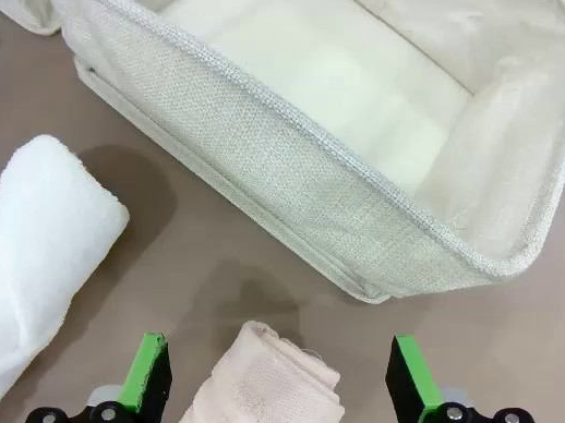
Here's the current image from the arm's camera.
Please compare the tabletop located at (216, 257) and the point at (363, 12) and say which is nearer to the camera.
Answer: tabletop located at (216, 257)
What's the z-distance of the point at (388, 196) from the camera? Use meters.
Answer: 0.138
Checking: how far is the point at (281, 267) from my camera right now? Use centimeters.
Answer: 24.9
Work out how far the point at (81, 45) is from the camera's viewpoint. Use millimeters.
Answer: 188
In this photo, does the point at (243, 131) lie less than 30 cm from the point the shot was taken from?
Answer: Yes
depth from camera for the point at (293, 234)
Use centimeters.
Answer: 24.1
